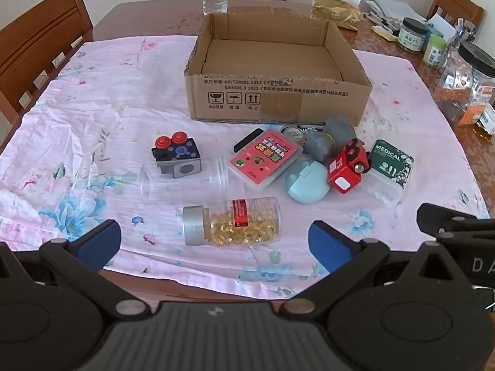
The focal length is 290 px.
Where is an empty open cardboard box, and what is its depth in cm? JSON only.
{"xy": [276, 96], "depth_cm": 36.3}
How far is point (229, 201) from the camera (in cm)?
30.3
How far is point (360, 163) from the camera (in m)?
0.28
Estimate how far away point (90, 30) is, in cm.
66.6
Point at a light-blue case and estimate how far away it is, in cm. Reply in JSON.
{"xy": [307, 183], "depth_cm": 30.7}
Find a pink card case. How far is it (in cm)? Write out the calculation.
Pixel: (264, 160)
Endpoints: (249, 141), (280, 174)
Span in the image = √((280 - 249)² + (174 - 141)²) = 45 px
True span ≈ 5.6 cm
Distance = focal length × true span / span in the image = 290 × 5.6 / 45 = 36.1 cm
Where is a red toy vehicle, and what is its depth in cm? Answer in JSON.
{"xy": [350, 167], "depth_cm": 28.7}
